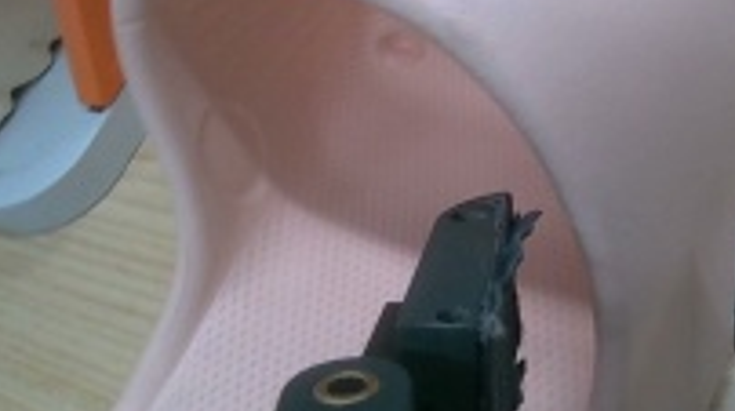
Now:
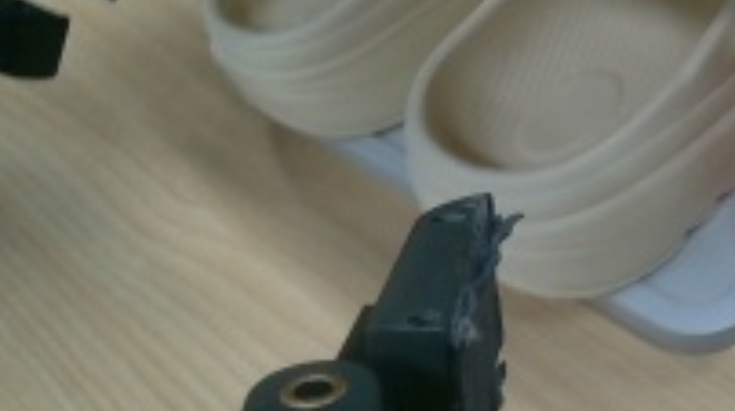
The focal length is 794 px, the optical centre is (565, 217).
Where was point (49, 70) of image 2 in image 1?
out of view
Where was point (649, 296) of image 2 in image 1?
out of view
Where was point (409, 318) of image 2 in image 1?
on the gripper
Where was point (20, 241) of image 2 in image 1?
out of view
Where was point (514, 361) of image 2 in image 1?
out of view
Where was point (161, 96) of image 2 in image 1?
out of view
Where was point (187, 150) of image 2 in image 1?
out of view
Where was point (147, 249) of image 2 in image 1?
out of view
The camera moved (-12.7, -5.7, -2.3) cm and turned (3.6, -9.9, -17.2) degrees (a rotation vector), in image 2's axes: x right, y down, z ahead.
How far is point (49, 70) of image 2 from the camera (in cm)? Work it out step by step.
In image 1: out of view, so can't triangulate
Estimated depth: about 22.8 cm
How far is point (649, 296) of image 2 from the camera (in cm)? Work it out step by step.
In image 1: out of view, so can't triangulate
Estimated depth: about 23.5 cm
